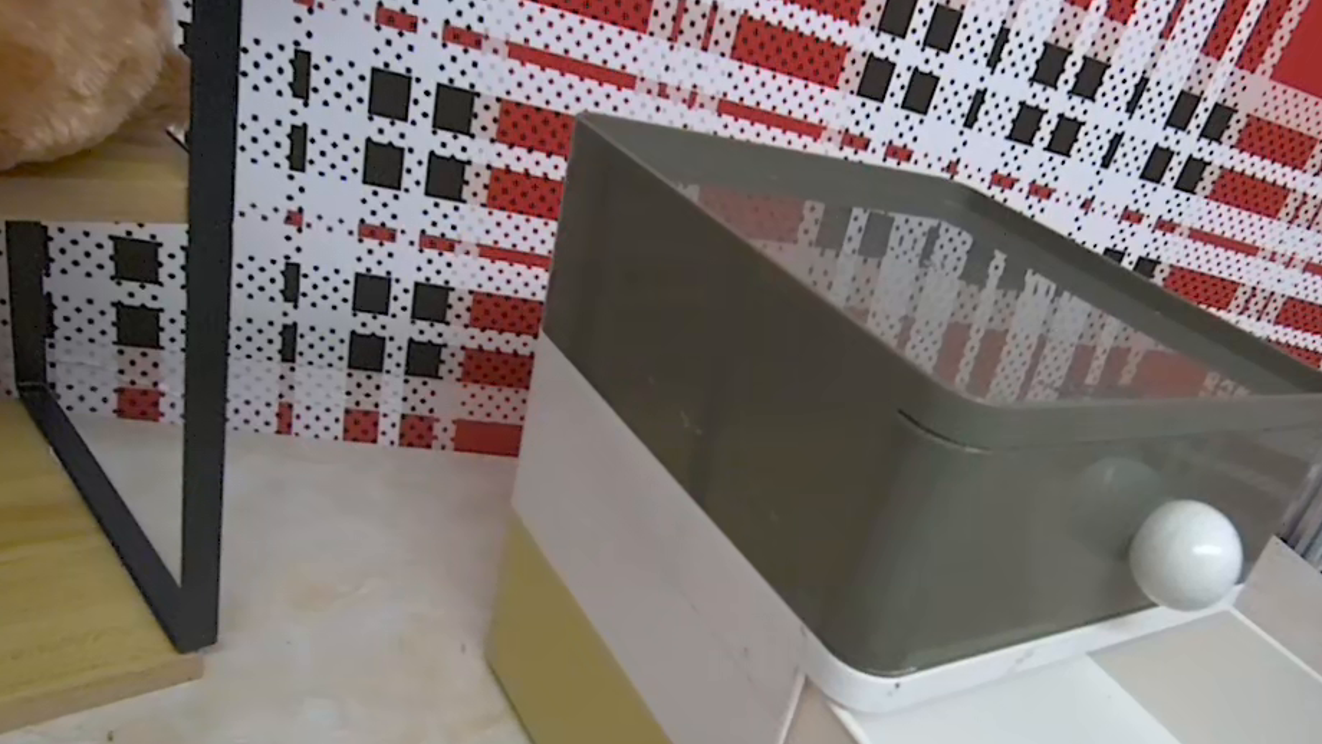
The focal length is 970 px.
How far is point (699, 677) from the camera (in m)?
0.29
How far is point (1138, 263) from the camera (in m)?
0.69
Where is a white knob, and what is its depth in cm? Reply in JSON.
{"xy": [1189, 543], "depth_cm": 25.9}
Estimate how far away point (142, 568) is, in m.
0.38
